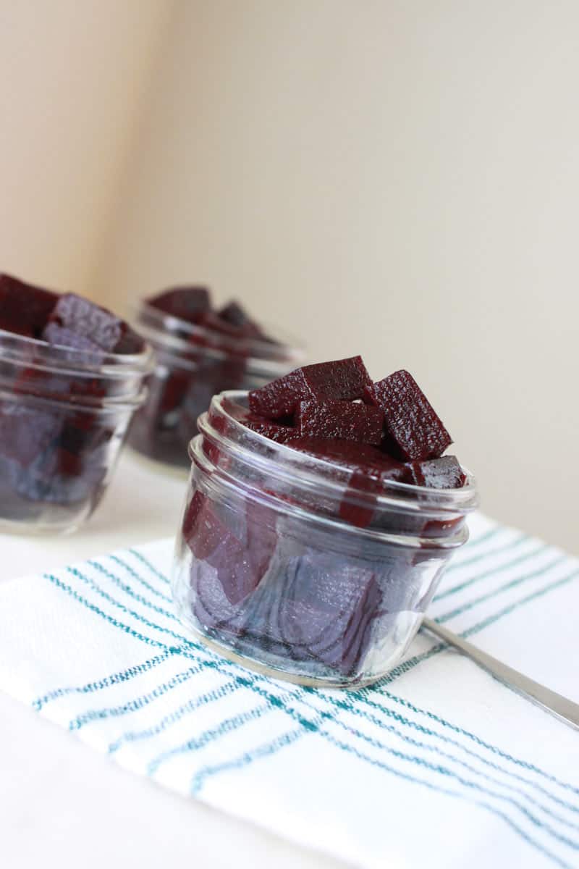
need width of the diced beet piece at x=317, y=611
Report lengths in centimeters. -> 2.8cm.
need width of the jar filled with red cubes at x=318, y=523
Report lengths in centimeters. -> 6.7cm.
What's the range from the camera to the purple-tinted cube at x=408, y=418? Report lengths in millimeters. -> 377mm.
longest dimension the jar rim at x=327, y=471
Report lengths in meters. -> 0.068m.
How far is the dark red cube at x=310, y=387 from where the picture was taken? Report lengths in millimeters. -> 372mm.
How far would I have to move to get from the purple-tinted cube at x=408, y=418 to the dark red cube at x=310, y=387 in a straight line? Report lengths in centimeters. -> 2.7cm.
